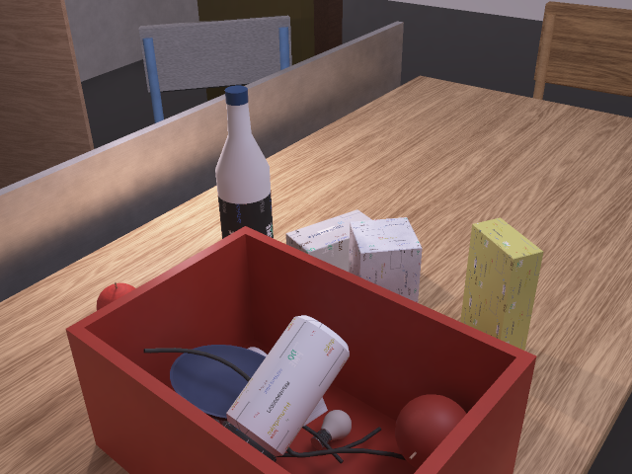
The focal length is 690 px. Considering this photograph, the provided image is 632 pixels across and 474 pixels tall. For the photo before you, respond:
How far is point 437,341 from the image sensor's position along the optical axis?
0.70m

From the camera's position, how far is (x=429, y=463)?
542mm

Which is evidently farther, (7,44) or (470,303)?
(7,44)

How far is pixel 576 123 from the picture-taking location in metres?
1.54

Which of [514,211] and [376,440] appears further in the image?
[514,211]

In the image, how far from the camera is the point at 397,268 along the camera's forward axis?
2.582 feet

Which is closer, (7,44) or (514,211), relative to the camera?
(514,211)

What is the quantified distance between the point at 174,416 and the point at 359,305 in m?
0.25

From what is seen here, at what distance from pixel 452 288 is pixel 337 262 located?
0.579ft

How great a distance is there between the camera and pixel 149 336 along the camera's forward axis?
0.77 metres

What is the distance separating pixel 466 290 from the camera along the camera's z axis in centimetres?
89.0

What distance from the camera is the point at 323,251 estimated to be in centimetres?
98.0

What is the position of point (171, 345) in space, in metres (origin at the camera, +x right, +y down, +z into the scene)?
(-0.170, 0.127, 0.801)

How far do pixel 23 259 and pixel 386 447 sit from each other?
672 millimetres

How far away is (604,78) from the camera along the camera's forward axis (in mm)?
1973

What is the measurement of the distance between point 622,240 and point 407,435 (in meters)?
0.64

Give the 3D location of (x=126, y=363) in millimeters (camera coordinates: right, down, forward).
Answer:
(-179, 120, 642)
